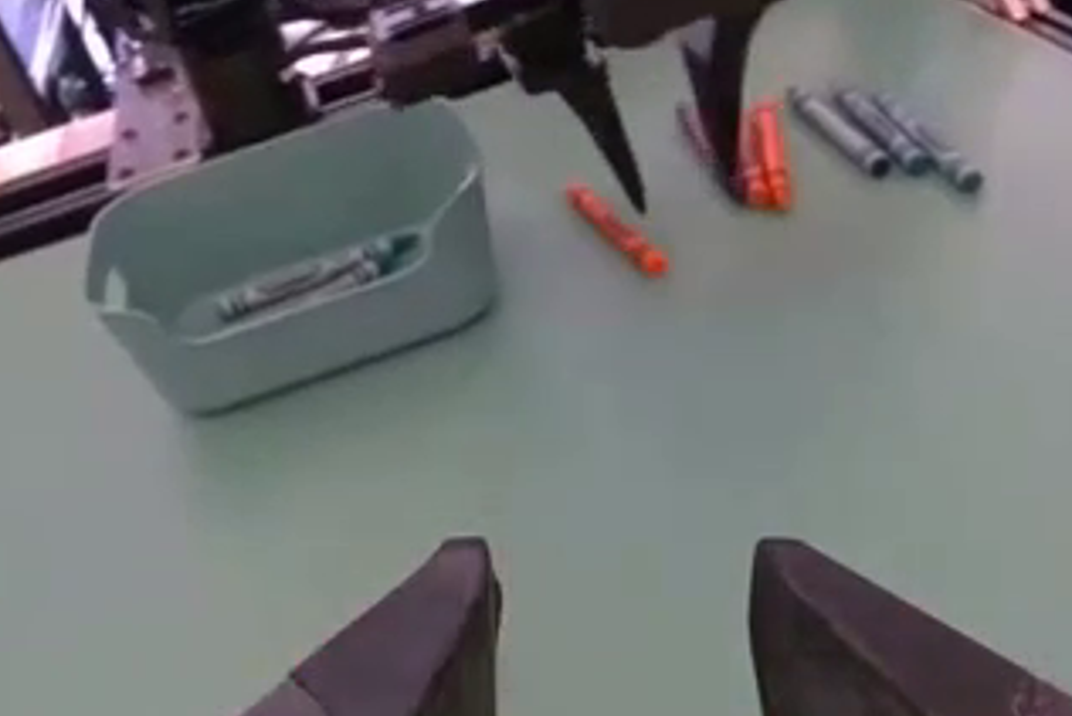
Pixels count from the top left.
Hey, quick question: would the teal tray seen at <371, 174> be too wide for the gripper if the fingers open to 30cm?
No.
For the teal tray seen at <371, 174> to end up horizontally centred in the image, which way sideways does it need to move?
right
